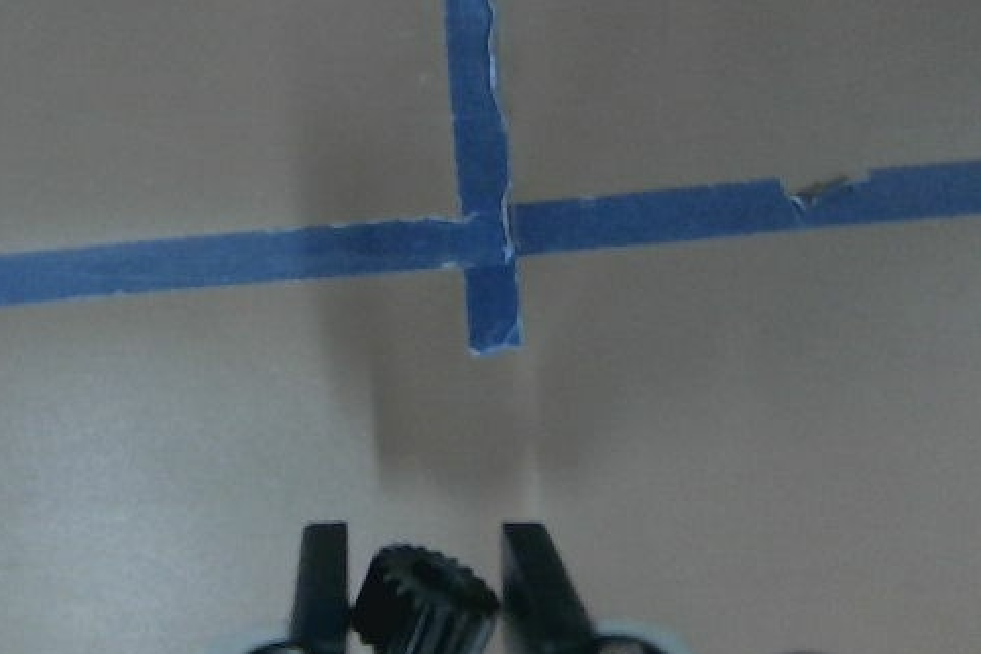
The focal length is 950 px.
tool tip to the small gear, distance please
Right now, the small gear is 1.7 cm from the gripper tips.
